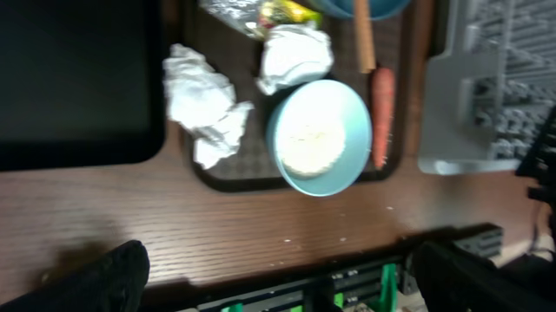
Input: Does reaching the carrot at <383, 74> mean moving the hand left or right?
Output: right
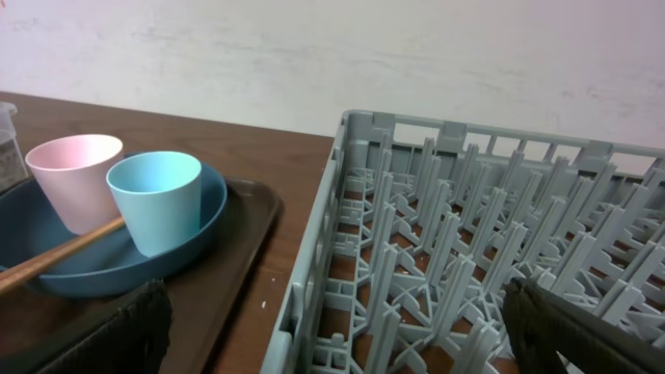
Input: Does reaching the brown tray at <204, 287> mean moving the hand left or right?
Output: left
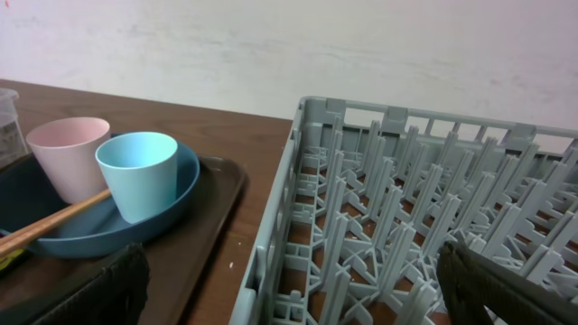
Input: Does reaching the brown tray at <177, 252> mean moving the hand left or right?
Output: left
